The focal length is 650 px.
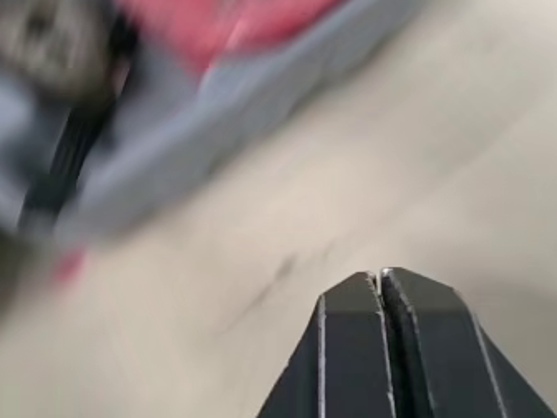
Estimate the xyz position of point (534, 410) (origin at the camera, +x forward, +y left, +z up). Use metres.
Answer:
(0.061, -0.025, -0.020)

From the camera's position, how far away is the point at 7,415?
12.9cm

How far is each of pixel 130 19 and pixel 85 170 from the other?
0.149ft

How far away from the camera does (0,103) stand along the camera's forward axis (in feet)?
0.528

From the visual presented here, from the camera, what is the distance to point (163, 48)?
0.165 metres

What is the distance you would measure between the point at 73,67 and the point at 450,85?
0.294 ft

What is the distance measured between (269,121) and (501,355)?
0.315 feet

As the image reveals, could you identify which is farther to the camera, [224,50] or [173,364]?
[224,50]

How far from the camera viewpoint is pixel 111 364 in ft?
0.424

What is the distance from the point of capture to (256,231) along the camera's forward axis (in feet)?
0.454

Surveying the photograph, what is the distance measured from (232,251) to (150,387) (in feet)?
0.106

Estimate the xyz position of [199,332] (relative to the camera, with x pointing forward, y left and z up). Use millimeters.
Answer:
(129, 16, -25)

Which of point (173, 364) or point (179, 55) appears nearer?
point (173, 364)

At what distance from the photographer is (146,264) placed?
0.140 meters

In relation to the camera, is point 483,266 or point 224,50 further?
point 224,50

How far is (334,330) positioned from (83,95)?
108mm

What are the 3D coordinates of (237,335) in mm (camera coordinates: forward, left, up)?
(127, 8, -25)

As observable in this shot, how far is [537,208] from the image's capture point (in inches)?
5.01

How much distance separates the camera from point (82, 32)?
16.9 centimetres

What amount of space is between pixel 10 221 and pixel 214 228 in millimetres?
43

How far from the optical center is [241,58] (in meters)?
0.154
